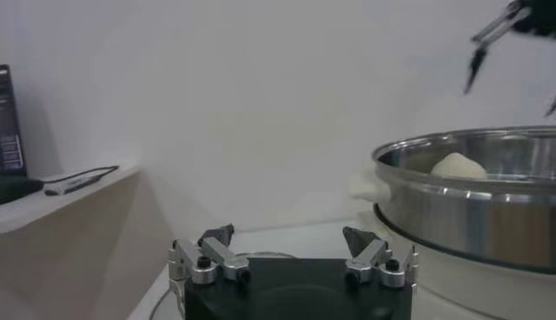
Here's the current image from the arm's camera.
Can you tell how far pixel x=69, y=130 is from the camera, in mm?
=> 691 mm, roughly.
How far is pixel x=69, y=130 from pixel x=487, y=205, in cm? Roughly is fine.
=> Looks like 83 cm.
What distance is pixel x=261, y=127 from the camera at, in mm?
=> It's 669 mm away.
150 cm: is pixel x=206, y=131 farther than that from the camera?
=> Nope.
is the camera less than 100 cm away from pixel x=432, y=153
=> Yep.
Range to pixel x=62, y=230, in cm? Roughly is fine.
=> 75 cm from the camera.
